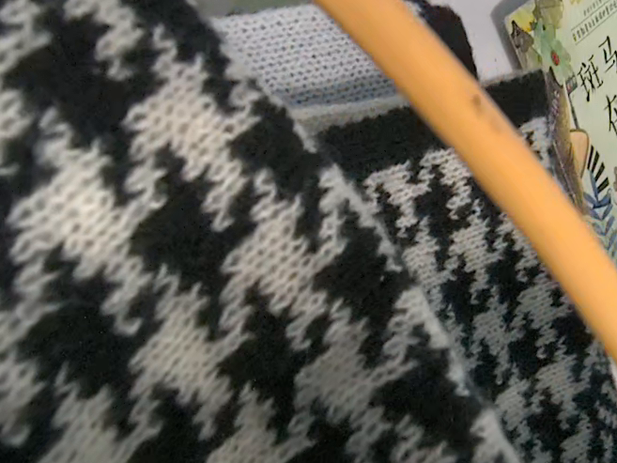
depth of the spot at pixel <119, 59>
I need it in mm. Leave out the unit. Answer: 107
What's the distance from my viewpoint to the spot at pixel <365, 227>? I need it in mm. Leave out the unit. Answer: 118
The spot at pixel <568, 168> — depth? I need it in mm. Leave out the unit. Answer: 313
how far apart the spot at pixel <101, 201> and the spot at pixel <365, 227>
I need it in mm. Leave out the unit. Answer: 45
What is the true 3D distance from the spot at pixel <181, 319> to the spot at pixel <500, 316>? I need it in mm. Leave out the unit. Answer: 115
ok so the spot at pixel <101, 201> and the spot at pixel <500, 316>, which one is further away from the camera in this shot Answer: spot at pixel <500, 316>
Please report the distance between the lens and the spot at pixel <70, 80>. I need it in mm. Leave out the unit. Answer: 104
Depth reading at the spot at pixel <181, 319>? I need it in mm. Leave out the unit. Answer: 110
